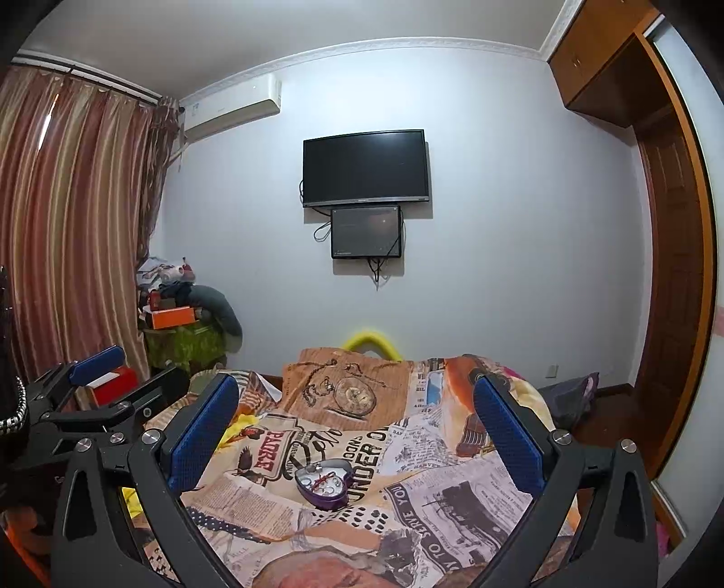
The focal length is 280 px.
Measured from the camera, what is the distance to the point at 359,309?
1662mm

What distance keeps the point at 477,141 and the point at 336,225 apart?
3.304ft

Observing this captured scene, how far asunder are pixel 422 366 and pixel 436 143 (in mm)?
1265

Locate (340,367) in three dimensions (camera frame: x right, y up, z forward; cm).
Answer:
(-4.0, -21.7, 87.1)

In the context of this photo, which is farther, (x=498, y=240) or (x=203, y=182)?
(x=203, y=182)

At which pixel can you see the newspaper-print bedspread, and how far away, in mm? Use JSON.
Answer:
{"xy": [452, 498], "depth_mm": 340}

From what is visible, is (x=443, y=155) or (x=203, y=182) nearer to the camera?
(x=443, y=155)

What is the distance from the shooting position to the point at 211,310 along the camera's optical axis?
164.0cm

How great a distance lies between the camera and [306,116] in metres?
1.55

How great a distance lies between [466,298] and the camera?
1.51 metres

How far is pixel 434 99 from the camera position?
1.37 metres

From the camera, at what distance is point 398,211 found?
4.808ft

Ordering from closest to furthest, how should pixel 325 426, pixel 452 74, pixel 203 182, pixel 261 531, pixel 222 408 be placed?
pixel 222 408
pixel 261 531
pixel 325 426
pixel 452 74
pixel 203 182

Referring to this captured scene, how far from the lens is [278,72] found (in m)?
1.54

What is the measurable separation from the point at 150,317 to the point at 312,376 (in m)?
1.30

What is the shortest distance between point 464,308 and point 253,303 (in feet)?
4.42

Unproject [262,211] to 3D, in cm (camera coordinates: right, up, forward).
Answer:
(-59.5, 57.5, 171.2)

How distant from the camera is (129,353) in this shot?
1.40 meters
